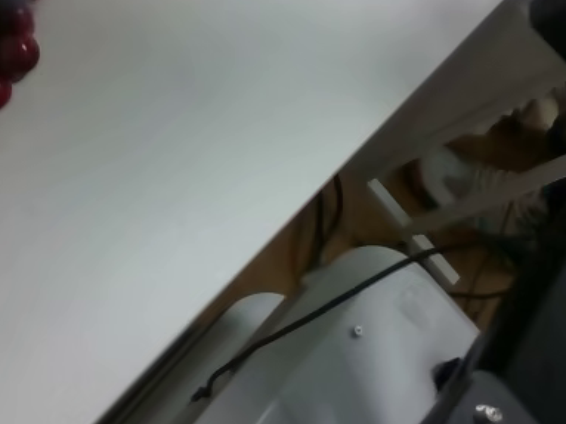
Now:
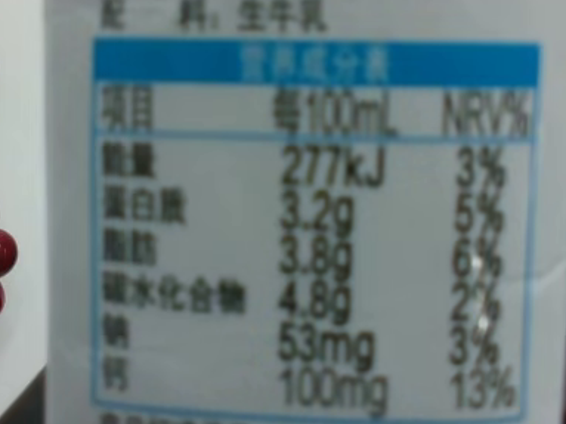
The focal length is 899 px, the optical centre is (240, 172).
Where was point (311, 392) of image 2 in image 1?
out of view
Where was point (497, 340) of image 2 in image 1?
out of view
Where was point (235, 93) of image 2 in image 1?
out of view
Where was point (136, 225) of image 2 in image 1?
out of view
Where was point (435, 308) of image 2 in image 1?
out of view
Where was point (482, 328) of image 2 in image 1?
out of view
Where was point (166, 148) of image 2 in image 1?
out of view
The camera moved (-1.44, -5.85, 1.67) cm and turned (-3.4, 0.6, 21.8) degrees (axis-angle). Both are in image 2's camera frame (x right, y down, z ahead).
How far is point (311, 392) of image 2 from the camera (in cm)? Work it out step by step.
Match in image 1: out of view, so can't triangulate
Depth ≈ 6.9 cm
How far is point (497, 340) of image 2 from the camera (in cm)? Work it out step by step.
Match in image 1: out of view, so can't triangulate
Depth ≈ 6.9 cm
